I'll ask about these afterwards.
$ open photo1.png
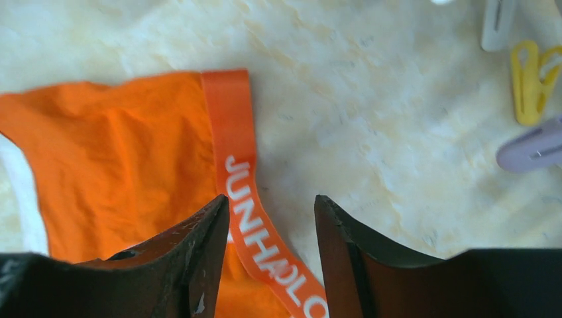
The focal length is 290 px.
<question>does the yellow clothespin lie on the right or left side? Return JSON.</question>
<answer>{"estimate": "right"}</answer>
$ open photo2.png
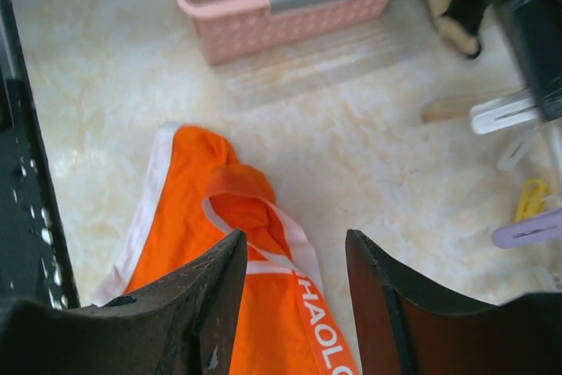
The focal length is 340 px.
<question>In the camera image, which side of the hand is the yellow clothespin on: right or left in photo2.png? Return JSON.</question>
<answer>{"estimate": "right"}</answer>
